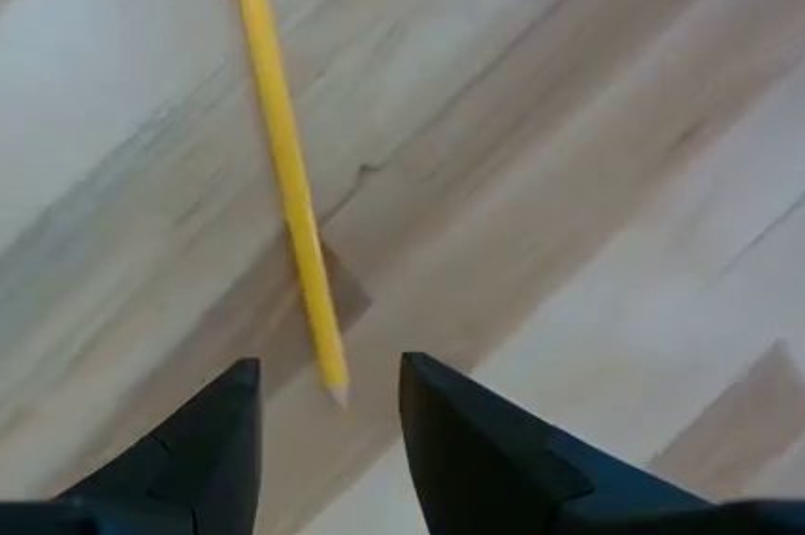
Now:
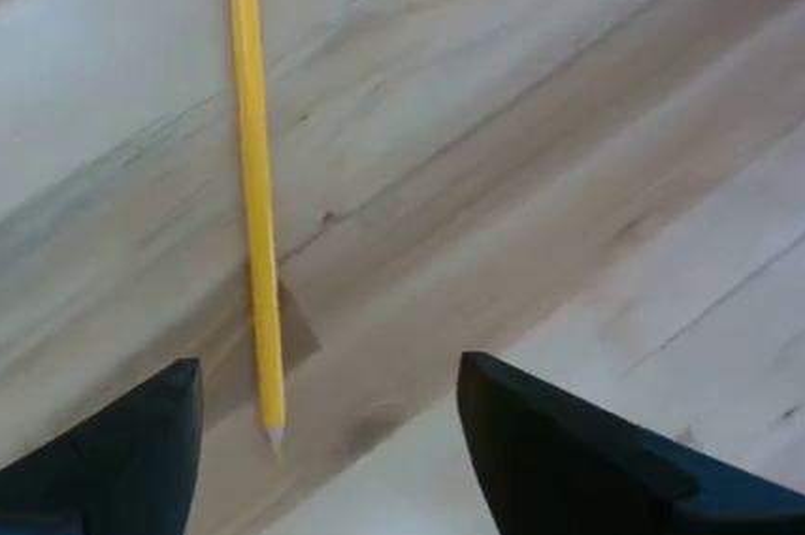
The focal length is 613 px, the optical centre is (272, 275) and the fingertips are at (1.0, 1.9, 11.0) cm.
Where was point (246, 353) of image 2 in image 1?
[299, 319]
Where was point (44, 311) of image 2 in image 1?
[96, 300]
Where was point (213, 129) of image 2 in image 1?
[233, 96]
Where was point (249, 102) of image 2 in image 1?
[264, 64]
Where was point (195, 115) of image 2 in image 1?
[212, 85]
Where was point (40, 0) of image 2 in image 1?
out of view
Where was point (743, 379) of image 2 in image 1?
out of view
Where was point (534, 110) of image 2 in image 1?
[562, 27]
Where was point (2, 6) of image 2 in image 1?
[8, 5]
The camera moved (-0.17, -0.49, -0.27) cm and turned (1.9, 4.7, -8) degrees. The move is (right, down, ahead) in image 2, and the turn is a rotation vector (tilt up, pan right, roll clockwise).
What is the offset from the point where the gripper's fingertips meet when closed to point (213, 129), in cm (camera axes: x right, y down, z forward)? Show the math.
In image 1: (233, 96)
Lens distortion: small
Corrected for the turn = (233, 96) rotated by (-1.9, -4.7, 8) degrees = (207, 109)
Parallax in y = 109 − 129 = -20 px
Pixels from centre = 109 − 275 = -166 px
Depth = (focal length × move down − pixels from centre × move ahead) ÷ parallax = (613 × (-0.49) − (-166) × (-0.27)) ÷ (-20) = (-300.37 − 44.82) ÷ (-20) = -345.19 ÷ (-20) = 17.3 cm
Right of the camera = (x − centre x) × depth ÷ focal length = (213 − 272) × 17.3 ÷ 613 = -1.7 cm
Down from the camera = (y − centre y) × depth ÷ focal length = (129 − 275) × 17.3 ÷ 613 = -4.1 cm
From the fingertips = (right, down, depth) − fingertips = (-1.7, -4.1, 17.3) − (1.0, 1.9, 11.0) = (-2.7, -6.0, 6.3) cm
Is that point where the fingertips would close? no
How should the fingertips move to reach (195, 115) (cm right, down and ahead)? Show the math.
In image 1: (212, 85)
Lens distortion: small
Corrected for the turn = (212, 85) rotated by (-1.9, -4.7, 8) degrees = (187, 95)
Parallax in y = 95 − 115 = -20 px
Pixels from centre = 95 − 275 = -180 px
Depth = (focal length × move down − pixels from centre × move ahead) ÷ parallax = (613 × (-0.49) − (-180) × (-0.27)) ÷ (-20) = (-300.37 − 48.6) ÷ (-20) = -348.97 ÷ (-20) = 17.4 cm
Right of the camera = (x − centre x) × depth ÷ focal length = (195 − 272) × 17.4 ÷ 613 = -2.2 cm
Down from the camera = (y − centre y) × depth ÷ focal length = (115 − 275) × 17.4 ÷ 613 = -4.5 cm
From the fingertips = (right, down, depth) − fingertips = (-2.2, -4.5, 17.4) − (1.0, 1.9, 11.0) = (-3.2, -6.4, 6.4) cm
Is that point where the fingertips would close? no
